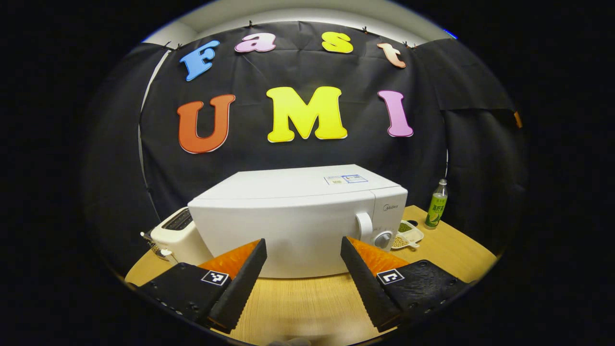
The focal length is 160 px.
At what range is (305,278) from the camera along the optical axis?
0.927 feet

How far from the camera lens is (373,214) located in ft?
0.766

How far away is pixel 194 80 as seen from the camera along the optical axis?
47.3 centimetres

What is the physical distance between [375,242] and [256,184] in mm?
278

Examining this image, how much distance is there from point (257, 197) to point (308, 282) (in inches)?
10.07

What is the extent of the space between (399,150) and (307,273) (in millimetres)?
735

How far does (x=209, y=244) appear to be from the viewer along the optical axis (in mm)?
230

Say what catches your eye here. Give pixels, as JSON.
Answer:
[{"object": "desk", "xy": [298, 302]}]

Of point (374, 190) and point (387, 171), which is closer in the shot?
point (374, 190)

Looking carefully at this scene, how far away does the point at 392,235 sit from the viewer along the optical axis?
0.249 m

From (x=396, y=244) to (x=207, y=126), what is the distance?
86.6cm

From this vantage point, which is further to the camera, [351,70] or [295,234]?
[351,70]

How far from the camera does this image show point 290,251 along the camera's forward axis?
24.3 cm

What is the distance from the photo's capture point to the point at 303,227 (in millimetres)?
230

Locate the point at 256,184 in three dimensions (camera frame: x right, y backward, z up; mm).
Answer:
(-107, -321, -23)

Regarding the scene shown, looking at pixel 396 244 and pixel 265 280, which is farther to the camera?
pixel 396 244

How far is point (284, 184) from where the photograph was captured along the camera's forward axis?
0.308 m

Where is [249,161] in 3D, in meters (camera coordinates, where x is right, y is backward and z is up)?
(-0.236, -0.609, 0.064)
